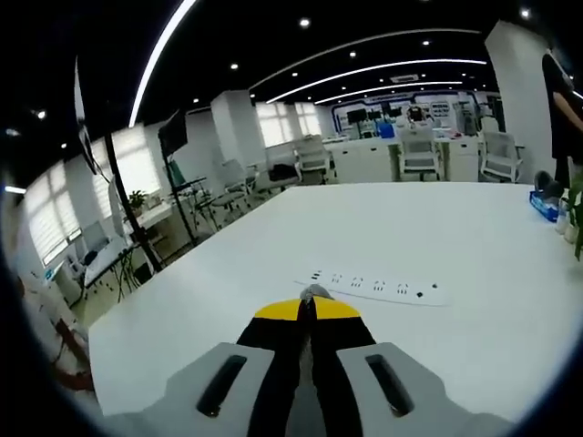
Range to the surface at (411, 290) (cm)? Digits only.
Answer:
26.4
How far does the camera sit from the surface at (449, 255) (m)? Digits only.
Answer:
0.298
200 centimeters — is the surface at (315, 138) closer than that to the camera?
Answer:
No
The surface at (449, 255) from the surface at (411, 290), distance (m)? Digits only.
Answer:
0.129
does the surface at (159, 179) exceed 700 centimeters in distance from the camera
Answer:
No
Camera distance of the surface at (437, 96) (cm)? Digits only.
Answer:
422.3
